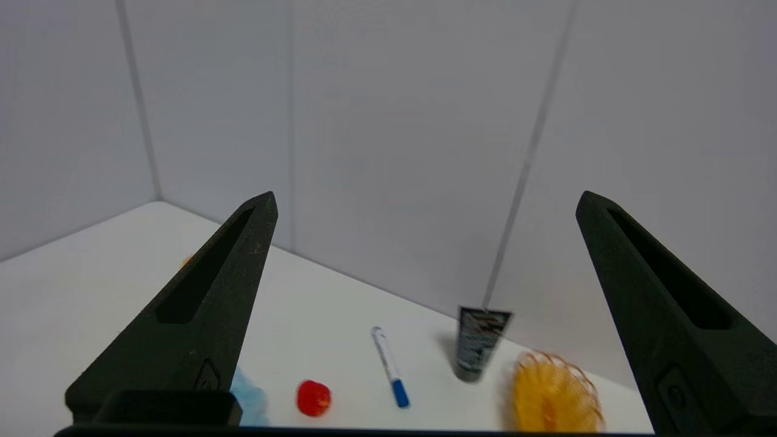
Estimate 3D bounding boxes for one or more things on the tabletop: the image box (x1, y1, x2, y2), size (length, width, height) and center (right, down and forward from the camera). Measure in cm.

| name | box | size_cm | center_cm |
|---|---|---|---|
| small orange object | [297, 380, 331, 417] | [4.3, 3.5, 3.3] | [-9.9, 24.4, 52.2] |
| black tube | [455, 307, 512, 382] | [7.0, 2.8, 12.2] | [12.6, 19.3, 56.7] |
| yellow mesh object | [512, 351, 605, 432] | [13.5, 11.2, 4.6] | [22.9, 24.5, 57.4] |
| blue and white marker | [372, 327, 410, 408] | [14.1, 1.8, 1.6] | [0.0, 22.3, 59.5] |

